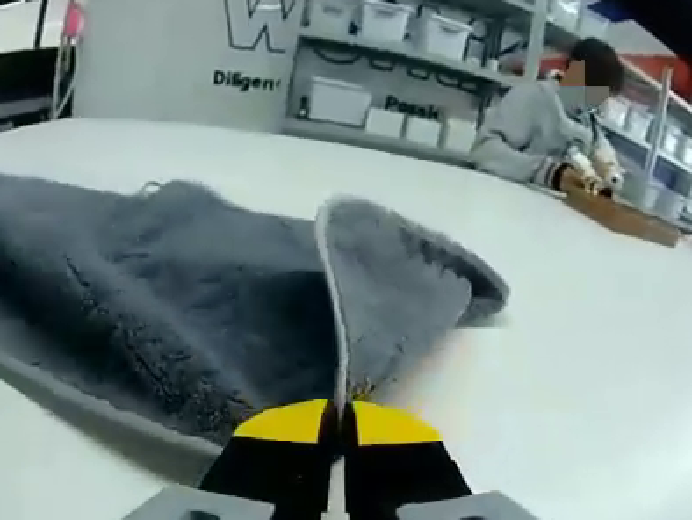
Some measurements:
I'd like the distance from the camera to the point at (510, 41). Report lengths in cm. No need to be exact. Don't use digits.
Two hundred forty-two centimetres

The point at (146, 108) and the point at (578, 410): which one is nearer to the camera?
The point at (578, 410)

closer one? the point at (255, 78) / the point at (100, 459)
The point at (100, 459)

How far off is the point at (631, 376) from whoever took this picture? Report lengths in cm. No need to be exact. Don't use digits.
Twenty-two centimetres

